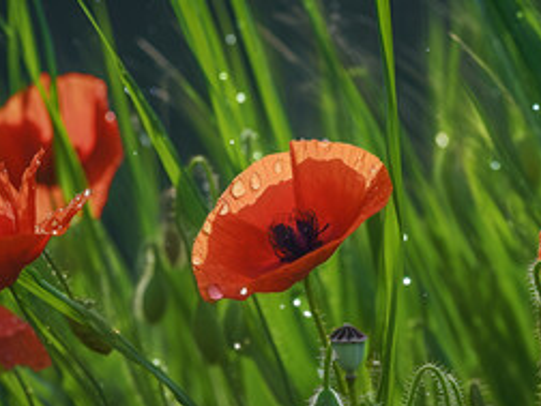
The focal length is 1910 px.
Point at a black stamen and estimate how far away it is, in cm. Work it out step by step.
Position in the image: (295, 235)
Endpoints: (271, 248), (327, 224)
Size in the image = sqrt((327 - 271)^2 + (248 - 224)^2) = 61 px
Physical size: about 1.8 cm
Distance from the camera = focal length * physical size / size in the image = 1910 * 1.8 / 61 = 56.4 cm
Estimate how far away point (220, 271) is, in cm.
52.2
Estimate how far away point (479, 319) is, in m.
0.675
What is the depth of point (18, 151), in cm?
64.5
